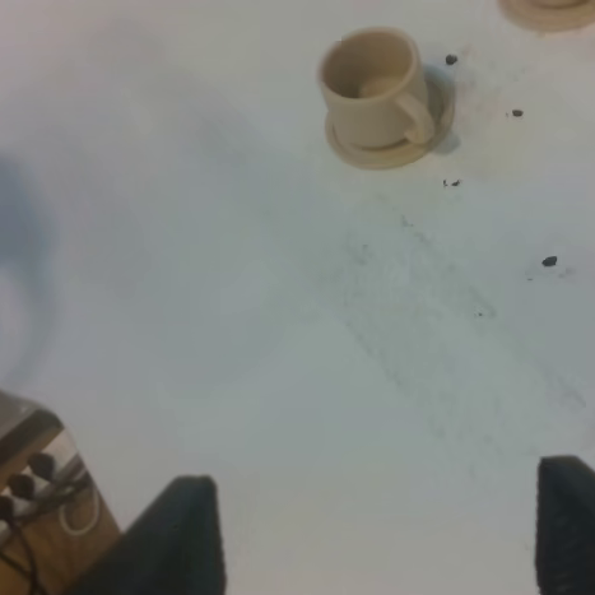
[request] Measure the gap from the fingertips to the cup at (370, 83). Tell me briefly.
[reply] About 347 millimeters.
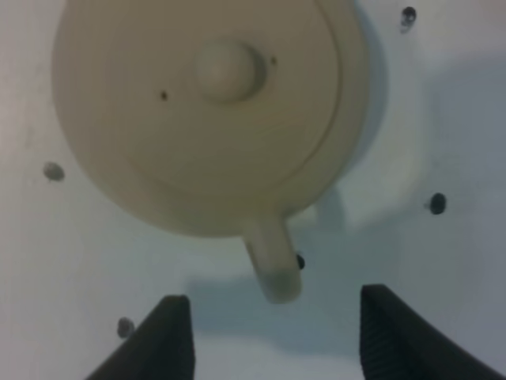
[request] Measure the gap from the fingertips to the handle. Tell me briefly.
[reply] About 15 millimeters.
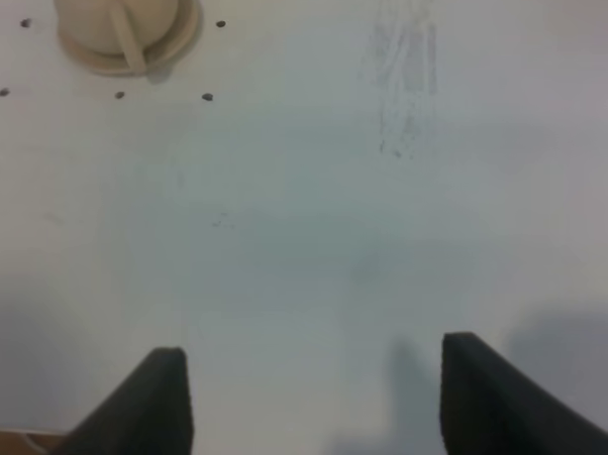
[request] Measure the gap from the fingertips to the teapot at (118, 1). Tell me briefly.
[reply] About 357 millimeters.
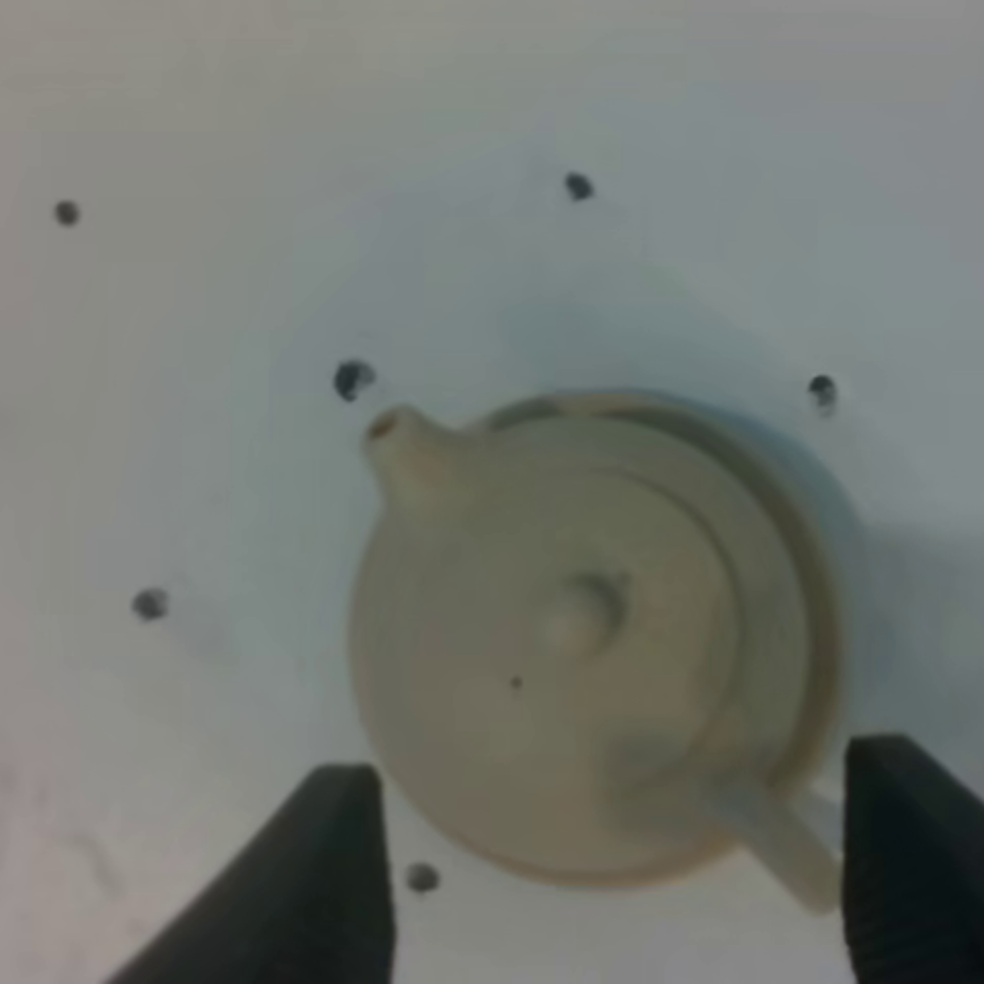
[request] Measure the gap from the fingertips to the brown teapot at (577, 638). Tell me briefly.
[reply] About 88 millimeters.
